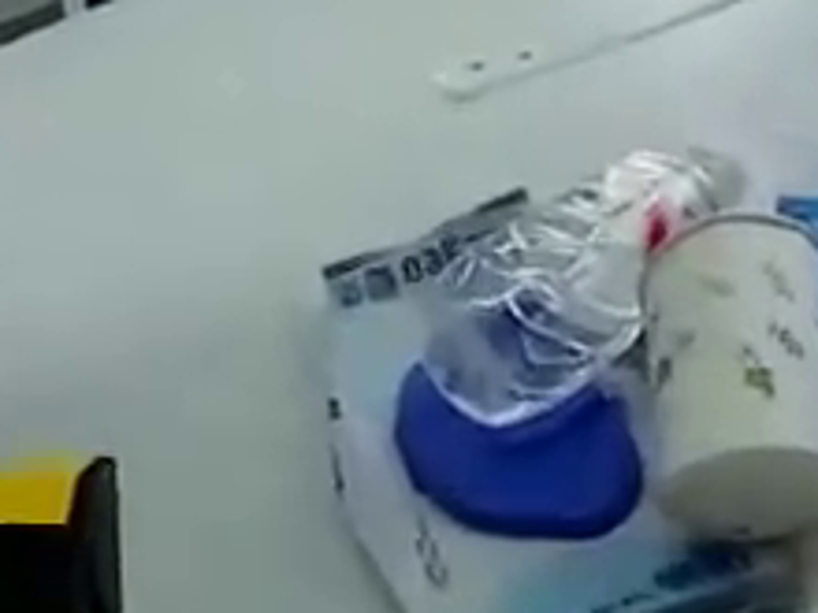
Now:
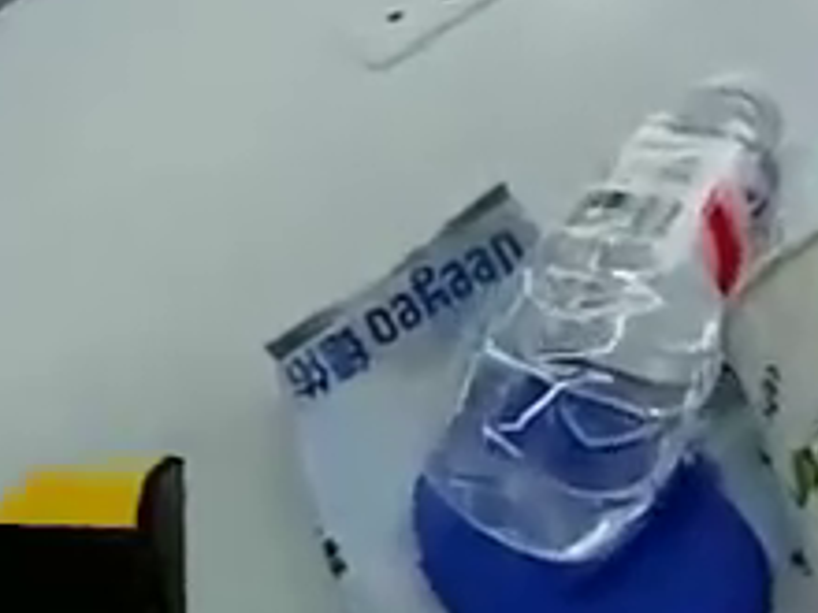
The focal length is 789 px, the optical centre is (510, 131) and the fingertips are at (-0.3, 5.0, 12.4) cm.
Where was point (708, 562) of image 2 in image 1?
[599, 465]
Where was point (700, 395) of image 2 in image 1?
[620, 346]
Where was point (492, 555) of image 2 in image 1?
[447, 419]
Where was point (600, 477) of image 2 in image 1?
[535, 380]
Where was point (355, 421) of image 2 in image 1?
[375, 327]
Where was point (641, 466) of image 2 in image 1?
[564, 377]
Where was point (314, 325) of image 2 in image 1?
[362, 259]
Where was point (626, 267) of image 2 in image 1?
[585, 237]
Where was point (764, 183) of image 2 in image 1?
[703, 208]
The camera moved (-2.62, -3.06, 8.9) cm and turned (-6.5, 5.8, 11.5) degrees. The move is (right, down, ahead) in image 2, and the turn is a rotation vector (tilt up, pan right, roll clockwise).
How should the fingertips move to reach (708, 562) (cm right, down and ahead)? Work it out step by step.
Same point in image 1: (599, 465)
Lens distortion: too large to triangulate
Estimated depth: about 16.6 cm
Right of the camera: about 4.8 cm
Down from the camera: about 10.4 cm
Offset = (right, down, depth) - fingertips = (4.8, 10.4, 16.6) - (-0.3, 5.0, 12.4) = (5.1, 5.4, 4.2) cm
Between the fingers? no
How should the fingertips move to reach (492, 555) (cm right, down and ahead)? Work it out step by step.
Same point in image 1: (447, 419)
Lens distortion: too large to triangulate
Estimated depth: about 18.2 cm
Right of the camera: about -0.5 cm
Down from the camera: about 10.9 cm
Offset = (right, down, depth) - fingertips = (-0.5, 10.9, 18.2) - (-0.3, 5.0, 12.4) = (-0.2, 5.9, 5.8) cm
Between the fingers? no
